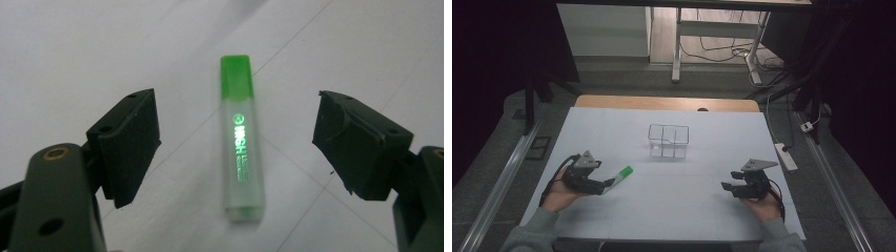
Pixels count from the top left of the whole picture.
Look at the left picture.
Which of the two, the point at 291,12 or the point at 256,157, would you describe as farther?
the point at 291,12

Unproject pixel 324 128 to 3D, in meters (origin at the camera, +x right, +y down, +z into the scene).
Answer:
(0.045, 0.001, 0.100)

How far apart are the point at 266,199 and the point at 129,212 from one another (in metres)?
0.091

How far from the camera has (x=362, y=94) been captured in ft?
0.582

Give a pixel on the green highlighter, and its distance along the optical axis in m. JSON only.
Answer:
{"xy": [241, 142], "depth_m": 0.151}

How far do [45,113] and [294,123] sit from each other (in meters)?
0.197

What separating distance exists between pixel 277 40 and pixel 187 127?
0.366 feet

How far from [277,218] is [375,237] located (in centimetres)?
6.1

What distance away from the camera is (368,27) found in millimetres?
200

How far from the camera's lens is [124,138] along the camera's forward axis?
0.254ft

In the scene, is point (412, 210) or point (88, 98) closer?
point (412, 210)

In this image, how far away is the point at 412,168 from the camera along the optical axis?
0.069 metres

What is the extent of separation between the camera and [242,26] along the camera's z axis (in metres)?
0.210

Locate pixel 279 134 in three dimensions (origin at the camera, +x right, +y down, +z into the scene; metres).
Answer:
(0.043, 0.006, 0.167)

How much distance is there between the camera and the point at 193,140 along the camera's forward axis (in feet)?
0.549

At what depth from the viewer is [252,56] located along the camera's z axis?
196 millimetres

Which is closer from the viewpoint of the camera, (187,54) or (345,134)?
(345,134)

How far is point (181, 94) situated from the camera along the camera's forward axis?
0.602 feet
